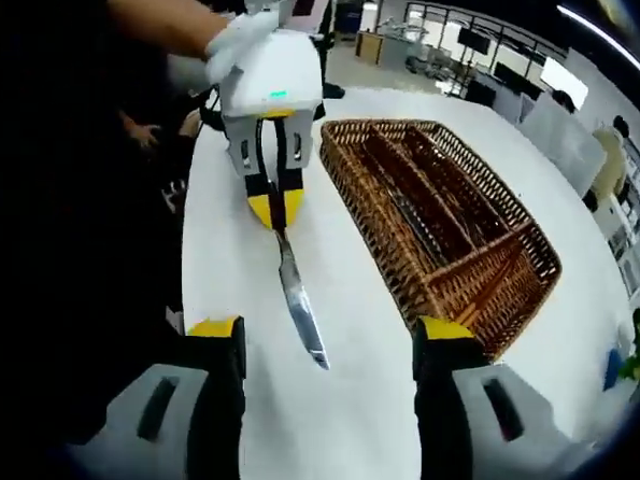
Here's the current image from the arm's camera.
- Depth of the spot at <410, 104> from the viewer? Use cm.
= 52.2
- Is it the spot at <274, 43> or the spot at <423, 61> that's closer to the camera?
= spot at <274, 43>
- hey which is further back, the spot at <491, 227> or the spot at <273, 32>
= spot at <491, 227>
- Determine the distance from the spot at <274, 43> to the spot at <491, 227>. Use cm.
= 31.7
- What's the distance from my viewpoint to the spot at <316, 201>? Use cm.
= 27.8
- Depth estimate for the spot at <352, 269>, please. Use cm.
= 22.9
